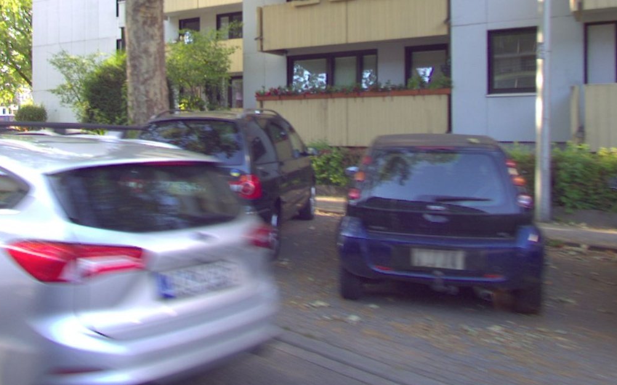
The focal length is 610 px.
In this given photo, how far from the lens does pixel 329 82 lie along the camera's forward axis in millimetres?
19064

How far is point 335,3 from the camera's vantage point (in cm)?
1681

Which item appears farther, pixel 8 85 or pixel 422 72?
pixel 8 85

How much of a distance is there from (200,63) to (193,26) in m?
1.30

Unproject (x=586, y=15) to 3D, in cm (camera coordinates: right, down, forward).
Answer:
(606, -386, 1456)

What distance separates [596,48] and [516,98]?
6.21 ft

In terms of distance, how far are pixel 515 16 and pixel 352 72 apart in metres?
5.22

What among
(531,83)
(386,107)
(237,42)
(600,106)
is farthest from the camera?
(237,42)

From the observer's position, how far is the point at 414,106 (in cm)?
1628

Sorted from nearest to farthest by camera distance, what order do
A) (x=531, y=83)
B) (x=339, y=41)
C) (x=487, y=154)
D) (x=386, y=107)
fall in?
(x=487, y=154) < (x=531, y=83) < (x=386, y=107) < (x=339, y=41)

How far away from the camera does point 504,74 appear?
17225 millimetres

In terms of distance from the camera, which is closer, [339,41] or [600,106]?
[600,106]

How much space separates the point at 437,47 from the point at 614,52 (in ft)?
15.2

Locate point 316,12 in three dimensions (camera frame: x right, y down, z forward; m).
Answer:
(0.23, -4.88, 17.07)

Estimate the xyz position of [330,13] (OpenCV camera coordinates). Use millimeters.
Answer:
(613, -4782, 16893)

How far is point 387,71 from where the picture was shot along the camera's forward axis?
18.2 metres

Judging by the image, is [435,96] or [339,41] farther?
[339,41]

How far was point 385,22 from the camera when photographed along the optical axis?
16324 mm

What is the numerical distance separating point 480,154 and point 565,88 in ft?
33.2

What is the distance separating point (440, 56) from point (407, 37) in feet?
3.44

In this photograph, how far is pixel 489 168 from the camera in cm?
563

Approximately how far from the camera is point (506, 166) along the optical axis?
18.1 ft

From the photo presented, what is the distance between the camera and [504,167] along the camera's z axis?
222 inches
